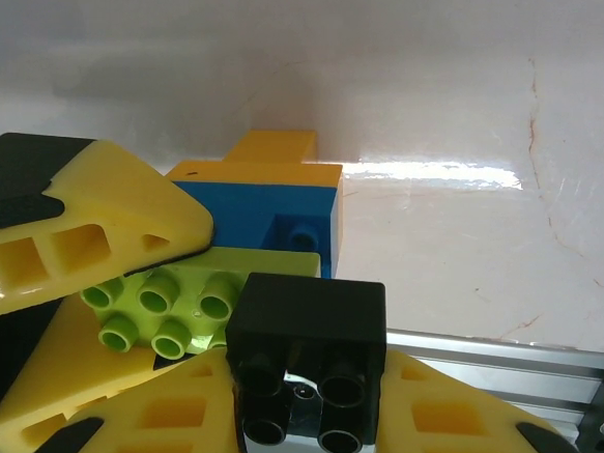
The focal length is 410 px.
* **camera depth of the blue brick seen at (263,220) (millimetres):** 117
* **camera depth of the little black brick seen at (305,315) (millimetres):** 79
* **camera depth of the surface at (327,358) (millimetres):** 76
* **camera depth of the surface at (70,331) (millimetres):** 120
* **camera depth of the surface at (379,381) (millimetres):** 77
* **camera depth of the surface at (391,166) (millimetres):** 186
